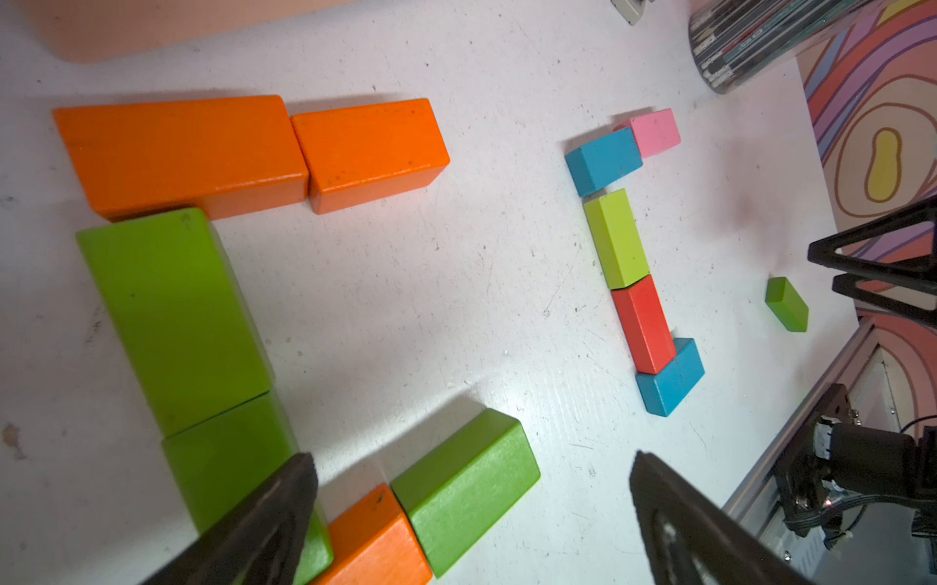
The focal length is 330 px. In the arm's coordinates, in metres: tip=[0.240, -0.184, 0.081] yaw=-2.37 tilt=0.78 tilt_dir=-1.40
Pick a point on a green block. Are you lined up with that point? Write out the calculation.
Green block: pixel (466, 486)
Where the gripper would land, going straight down: (400, 423)
Gap right in the image ≈ 0.019 m
Gap up in the image ≈ -0.020 m
Image right, in the arm's axes = (cos(yaw), sin(yaw)) = (cos(-2.37), sin(-2.37)) = (-0.717, -0.697)
Image up, in the arm's axes = (-sin(yaw), cos(yaw)) = (0.697, -0.717)
Move = gap right · image right + gap up · image up = 0.019 · (-0.717, -0.697) + (-0.020) · (0.697, -0.717) = (-0.028, 0.001) m
New position = tip + move = (0.240, -0.184) + (-0.028, 0.001) = (0.212, -0.183) m
Length of the move = √((-0.028)² + 0.001²) = 0.028 m
Lined up (within 0.02 m)? 0.028 ≥ 0.02, so no
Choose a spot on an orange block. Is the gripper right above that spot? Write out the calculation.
Orange block: pixel (375, 542)
Where the gripper would land, going straight down: (400, 423)
Gap right in the image ≈ -0.017 m
Gap up in the image ≈ -0.031 m
Image right, in the arm's axes = (cos(yaw), sin(yaw)) = (cos(-2.37), sin(-2.37)) = (-0.717, -0.697)
Image up, in the arm's axes = (-sin(yaw), cos(yaw)) = (0.697, -0.717)
Move = gap right · image right + gap up · image up = -0.017 · (-0.717, -0.697) + (-0.031) · (0.697, -0.717) = (-0.009, 0.034) m
New position = tip + move = (0.240, -0.184) + (-0.009, 0.034) = (0.231, -0.150) m
Length of the move = √((-0.009)² + 0.034²) = 0.035 m
Lined up (within 0.02 m)? 0.035 ≥ 0.02, so no
